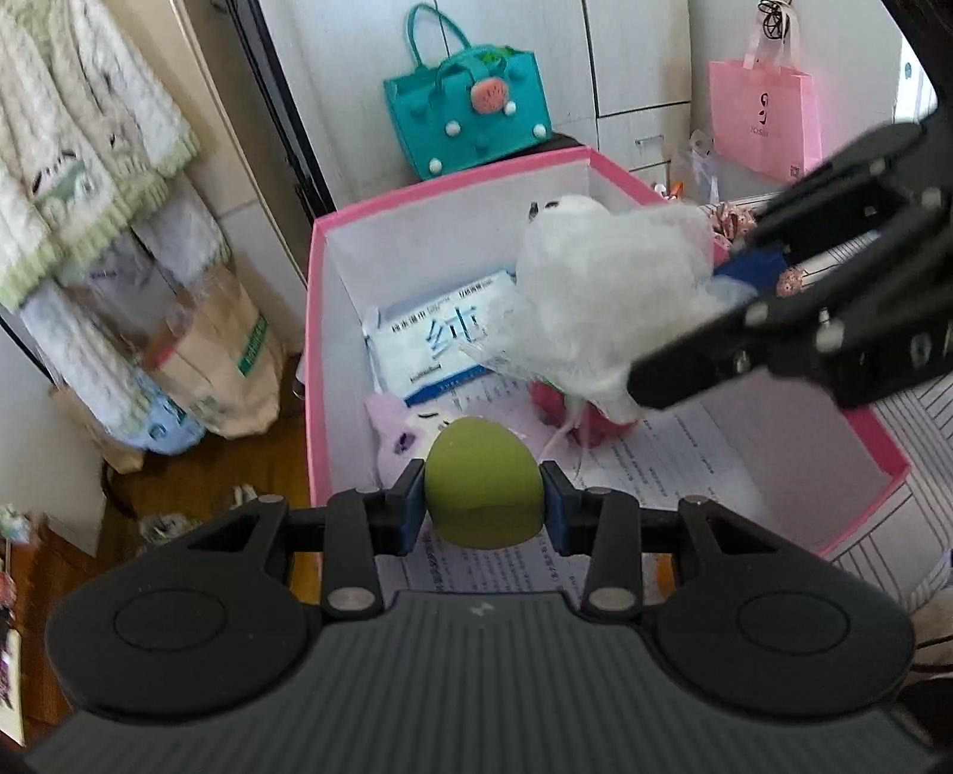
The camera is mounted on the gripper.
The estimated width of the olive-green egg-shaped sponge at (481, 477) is 4 cm.
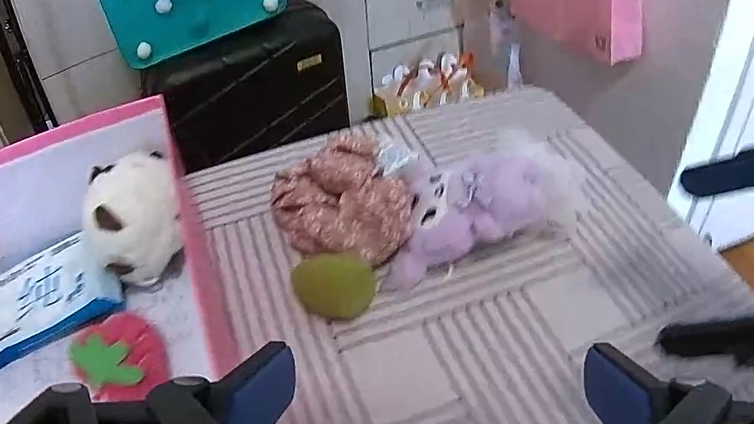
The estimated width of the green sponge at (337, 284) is 5 cm.
